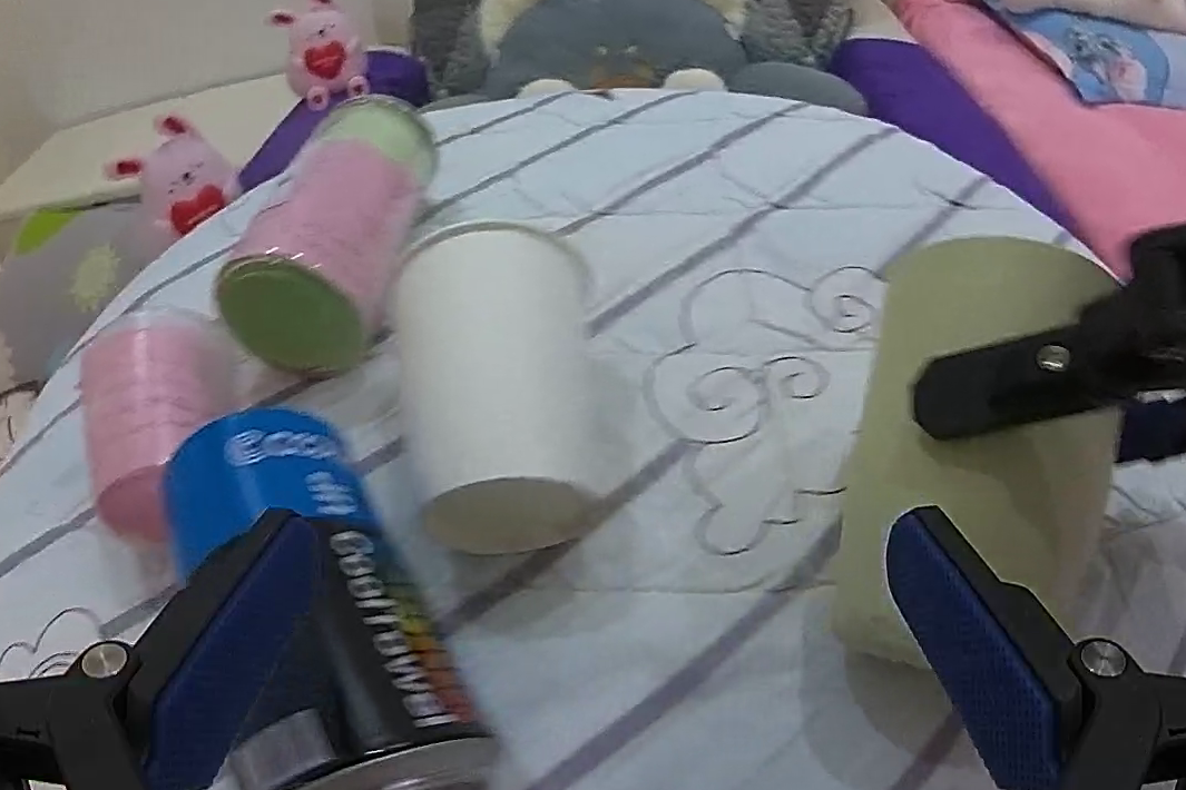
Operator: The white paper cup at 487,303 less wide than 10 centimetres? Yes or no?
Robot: Yes
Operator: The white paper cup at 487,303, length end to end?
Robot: Around 10.3 centimetres, longest side.
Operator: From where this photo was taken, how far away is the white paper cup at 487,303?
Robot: 20.2 centimetres or so.
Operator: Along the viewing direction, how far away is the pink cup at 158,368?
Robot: 20.6 centimetres or so.
